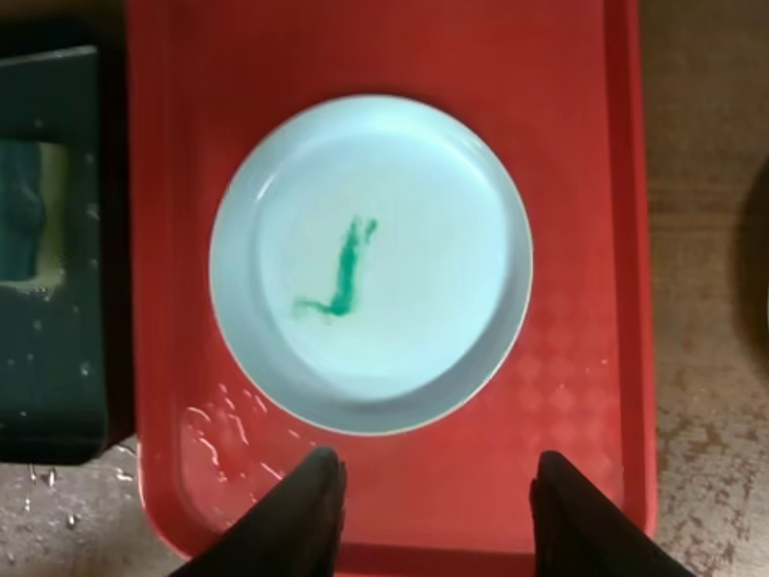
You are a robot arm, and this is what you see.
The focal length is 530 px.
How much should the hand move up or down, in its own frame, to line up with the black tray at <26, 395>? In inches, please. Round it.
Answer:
Down: 6 inches
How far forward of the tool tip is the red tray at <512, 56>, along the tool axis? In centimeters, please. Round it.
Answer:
25 centimeters
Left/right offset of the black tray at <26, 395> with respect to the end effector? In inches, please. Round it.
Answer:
Left: 11 inches
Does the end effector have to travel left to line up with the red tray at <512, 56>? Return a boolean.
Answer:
False
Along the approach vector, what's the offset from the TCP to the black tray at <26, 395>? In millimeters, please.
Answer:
215 millimeters
